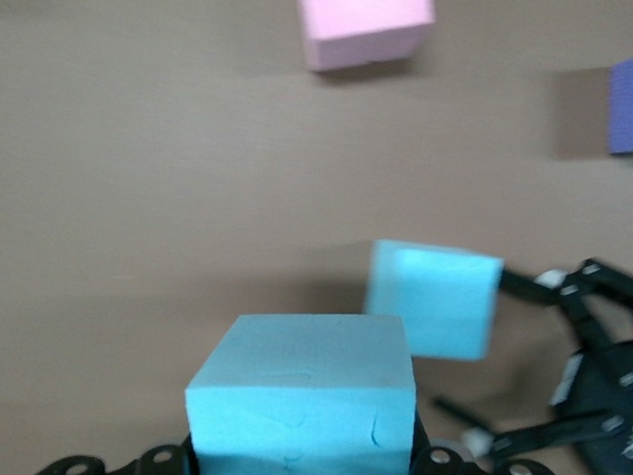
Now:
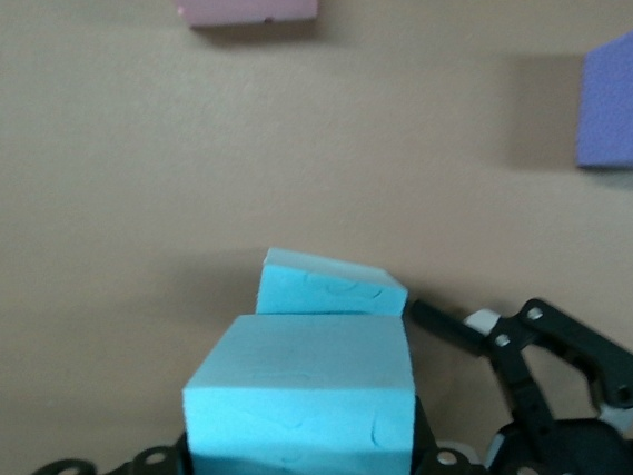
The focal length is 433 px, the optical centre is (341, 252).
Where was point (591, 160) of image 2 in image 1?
[621, 149]
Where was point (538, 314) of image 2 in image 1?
[592, 268]
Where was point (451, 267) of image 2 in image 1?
[516, 240]
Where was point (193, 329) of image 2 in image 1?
[323, 302]
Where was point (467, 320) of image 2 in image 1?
[538, 279]
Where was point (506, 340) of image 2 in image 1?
[571, 290]
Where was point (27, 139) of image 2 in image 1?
[195, 165]
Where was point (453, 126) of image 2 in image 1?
[512, 130]
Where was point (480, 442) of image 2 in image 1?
[546, 376]
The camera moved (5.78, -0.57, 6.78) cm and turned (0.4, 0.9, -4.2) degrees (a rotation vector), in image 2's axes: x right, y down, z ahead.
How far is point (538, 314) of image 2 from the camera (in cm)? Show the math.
In image 1: (592, 268)
Lens distortion: small
With the camera's turn undone = (592, 268) rotated by (-0.4, -0.9, 4.2) degrees = (581, 289)
Disparity in x = 581 - 538 = 43 px
Pixels from centre = 581 - 341 = 240 px
Depth = (focal length × move right - pixels from centre × move ahead) / disparity = (433 × 5.78 - 240 × 6.78) / 43 = (2502.74 - 1627.2) / 43 = 875.54 / 43 = 20.4 cm
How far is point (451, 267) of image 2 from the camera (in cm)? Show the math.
In image 1: (516, 240)
Lens distortion: small
With the camera's turn undone = (516, 240) rotated by (-0.4, -0.9, 4.2) degrees = (508, 256)
Disparity in x = 508 - 451 = 57 px
Pixels from centre = 508 - 341 = 167 px
Depth = (focal length × move right - pixels from centre × move ahead) / disparity = (433 × 5.78 - 167 × 6.78) / 57 = (2502.74 - 1132.26) / 57 = 1370.48 / 57 = 24.0 cm
